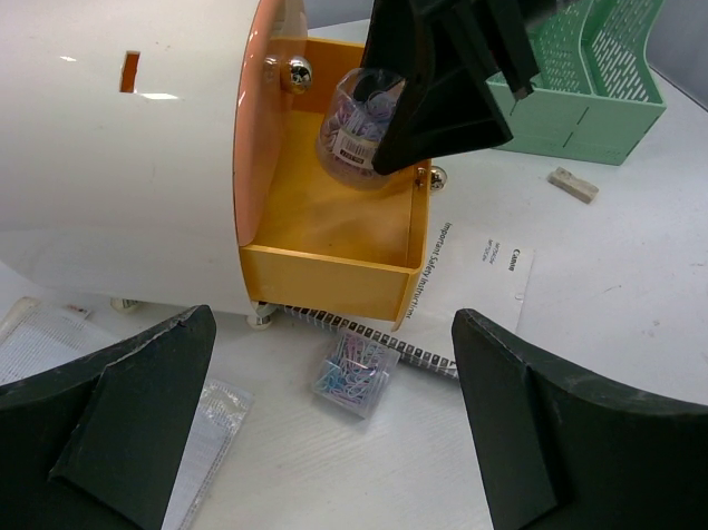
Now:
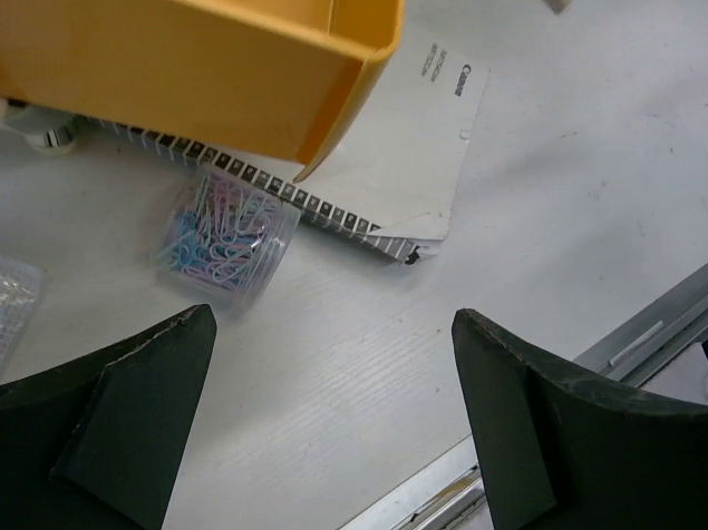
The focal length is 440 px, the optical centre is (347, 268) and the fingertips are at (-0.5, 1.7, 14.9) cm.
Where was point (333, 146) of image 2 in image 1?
[408, 312]
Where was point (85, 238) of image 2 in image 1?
[274, 376]
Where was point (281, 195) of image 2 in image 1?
[388, 344]
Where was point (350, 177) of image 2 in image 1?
[435, 332]
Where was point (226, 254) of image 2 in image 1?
[355, 380]
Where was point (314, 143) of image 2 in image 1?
[397, 310]
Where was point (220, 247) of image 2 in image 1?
[351, 376]
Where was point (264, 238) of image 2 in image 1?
[377, 370]
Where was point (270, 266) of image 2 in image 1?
[381, 387]
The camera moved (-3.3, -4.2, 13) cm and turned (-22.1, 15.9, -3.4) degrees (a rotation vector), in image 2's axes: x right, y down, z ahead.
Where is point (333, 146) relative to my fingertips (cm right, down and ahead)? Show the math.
In image 1: (408, 312)
Lens distortion: small
Corrected for the turn = (408, 312) rotated by (22.1, -15.9, 3.4) degrees = (286, 137)
Parallax in x = 286 − 333 = -47 px
Pixels from centre = 286 − 347 = -61 px
Depth = (focal length × move right − pixels from centre × move ahead) ÷ parallax = (440 × (-3.3) − (-61) × 13) ÷ (-47) = (-1452 − (-793)) ÷ (-47) = -659 ÷ (-47) = 14.0 cm
Right of the camera = (x − centre x) × depth ÷ focal length = (333 − 347) × 14.0 ÷ 440 = -0.4 cm
Down from the camera = (y − centre y) × depth ÷ focal length = (146 − 268) × 14.0 ÷ 440 = -3.9 cm
From the fingertips = (right, down, depth) − fingertips = (-0.4, -3.9, 14.0) − (-0.5, 1.7, 14.9) = (0.1, -5.6, -0.9) cm
Between the fingers? no
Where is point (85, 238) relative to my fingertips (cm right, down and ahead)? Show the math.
In image 1: (274, 376)
Lens distortion: too large to triangulate
Depth ≈ 22.4 cm
Right of the camera ≈ -13.5 cm
Down from the camera ≈ -1.5 cm
From the fingertips = (right, down, depth) − fingertips = (-13.5, -1.5, 22.4) − (-0.5, 1.7, 14.9) = (-13.0, -3.2, 7.5) cm
Between the fingers? no
